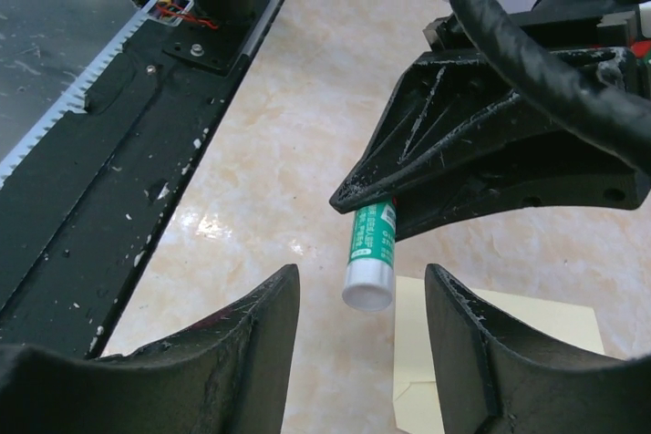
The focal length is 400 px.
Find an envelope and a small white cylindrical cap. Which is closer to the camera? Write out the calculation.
Envelope: pixel (564, 321), depth ≈ 39.7 cm
Small white cylindrical cap: pixel (368, 286), depth ≈ 14.7 cm
Depths: 14.7 < 39.7
Closer: small white cylindrical cap
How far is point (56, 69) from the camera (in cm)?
36.9
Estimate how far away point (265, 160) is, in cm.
39.2
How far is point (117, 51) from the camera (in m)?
0.402
